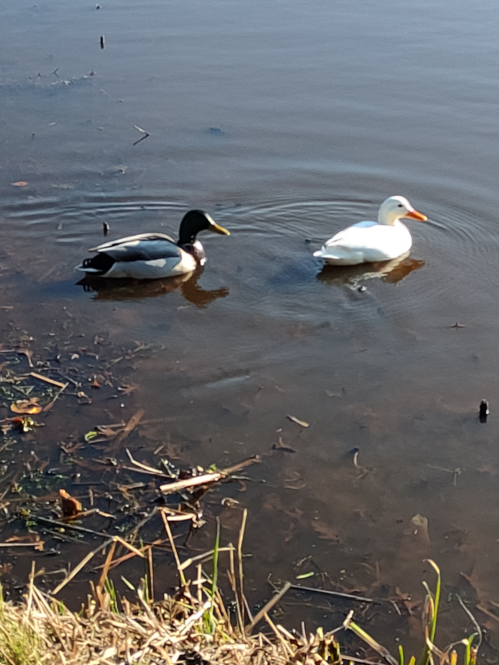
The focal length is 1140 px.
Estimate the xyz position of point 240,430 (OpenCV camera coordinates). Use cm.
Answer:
(-5, 62, 722)

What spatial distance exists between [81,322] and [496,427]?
319cm

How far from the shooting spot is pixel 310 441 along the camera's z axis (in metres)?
7.11

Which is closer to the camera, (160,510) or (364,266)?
(160,510)

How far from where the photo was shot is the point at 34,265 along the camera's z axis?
9312mm

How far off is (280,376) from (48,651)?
3805 millimetres

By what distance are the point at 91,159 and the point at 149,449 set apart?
477 cm

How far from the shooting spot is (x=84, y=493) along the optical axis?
6.52 metres

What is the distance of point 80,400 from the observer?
7.42 meters

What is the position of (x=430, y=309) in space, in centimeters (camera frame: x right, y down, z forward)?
(140, -18, 878)

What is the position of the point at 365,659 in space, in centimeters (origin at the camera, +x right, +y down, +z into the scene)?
(55, 156, 537)

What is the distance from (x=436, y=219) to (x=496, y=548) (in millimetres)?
4449

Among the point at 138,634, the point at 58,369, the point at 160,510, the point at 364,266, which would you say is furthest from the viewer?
the point at 364,266

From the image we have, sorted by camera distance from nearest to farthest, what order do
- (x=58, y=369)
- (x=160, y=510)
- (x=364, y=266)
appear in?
(x=160, y=510)
(x=58, y=369)
(x=364, y=266)

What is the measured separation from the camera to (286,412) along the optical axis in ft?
24.4

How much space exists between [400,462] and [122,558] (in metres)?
1.96

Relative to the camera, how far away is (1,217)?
32.9ft

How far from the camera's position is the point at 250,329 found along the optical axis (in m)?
8.55

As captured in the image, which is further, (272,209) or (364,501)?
(272,209)

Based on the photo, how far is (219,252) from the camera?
9759 mm

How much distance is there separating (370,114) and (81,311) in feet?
14.8

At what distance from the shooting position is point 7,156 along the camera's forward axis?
435 inches

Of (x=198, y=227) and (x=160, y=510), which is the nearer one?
(x=160, y=510)
